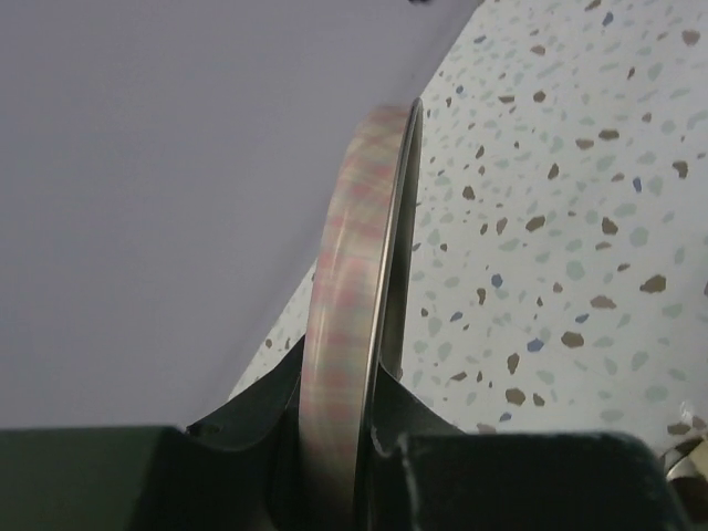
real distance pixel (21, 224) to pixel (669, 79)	69.4cm
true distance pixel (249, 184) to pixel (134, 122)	16.0cm
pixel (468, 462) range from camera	3.2cm
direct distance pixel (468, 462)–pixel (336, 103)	65.5cm
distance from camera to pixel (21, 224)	47.7cm
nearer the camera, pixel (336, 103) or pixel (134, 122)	pixel (134, 122)
